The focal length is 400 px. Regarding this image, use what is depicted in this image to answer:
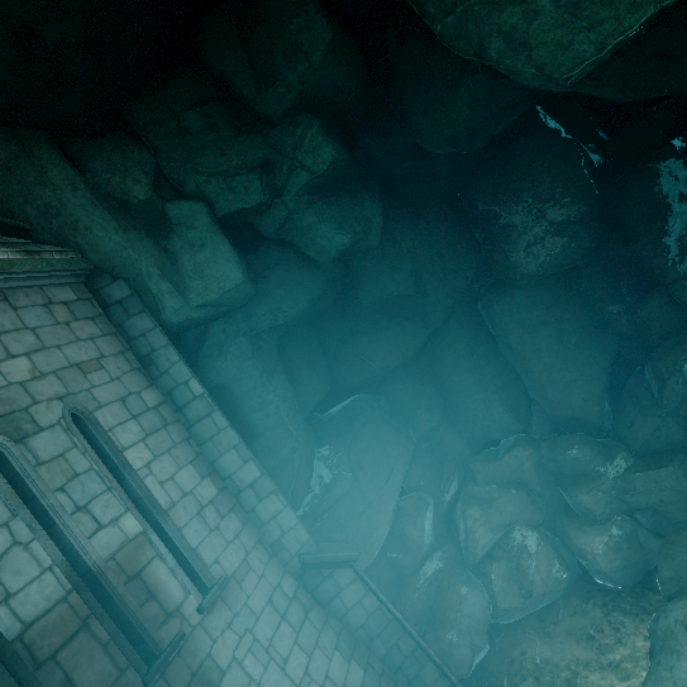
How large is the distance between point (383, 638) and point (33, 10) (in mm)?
9773

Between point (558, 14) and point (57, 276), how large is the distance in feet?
24.6

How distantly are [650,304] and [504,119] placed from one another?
774 cm

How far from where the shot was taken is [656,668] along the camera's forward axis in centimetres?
453

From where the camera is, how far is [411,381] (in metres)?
13.6

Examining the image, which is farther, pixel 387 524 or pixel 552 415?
pixel 552 415

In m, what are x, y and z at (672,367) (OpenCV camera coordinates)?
(9.44, 0.71, 11.57)

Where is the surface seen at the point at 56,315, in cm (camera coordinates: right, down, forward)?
(-407, -38, 577)

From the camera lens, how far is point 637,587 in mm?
11582

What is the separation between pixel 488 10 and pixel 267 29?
11.2ft

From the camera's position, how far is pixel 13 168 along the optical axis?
20.6 ft

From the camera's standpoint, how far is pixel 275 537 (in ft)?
21.1

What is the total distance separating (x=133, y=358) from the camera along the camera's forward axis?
640 cm

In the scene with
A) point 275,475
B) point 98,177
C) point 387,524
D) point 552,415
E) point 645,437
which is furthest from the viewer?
point 552,415

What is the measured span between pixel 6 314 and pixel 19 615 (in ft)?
11.6

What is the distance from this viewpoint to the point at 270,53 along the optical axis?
267 inches

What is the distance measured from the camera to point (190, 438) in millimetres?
6385

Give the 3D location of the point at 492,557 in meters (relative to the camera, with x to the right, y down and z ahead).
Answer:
(4.90, 7.03, 12.99)

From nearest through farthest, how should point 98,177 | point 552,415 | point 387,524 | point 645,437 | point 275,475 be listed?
point 98,177
point 275,475
point 387,524
point 645,437
point 552,415

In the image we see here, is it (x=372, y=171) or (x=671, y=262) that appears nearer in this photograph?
(x=372, y=171)

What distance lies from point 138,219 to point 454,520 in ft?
42.7

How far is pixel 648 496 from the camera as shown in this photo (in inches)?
459

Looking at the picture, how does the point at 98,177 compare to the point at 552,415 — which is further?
the point at 552,415
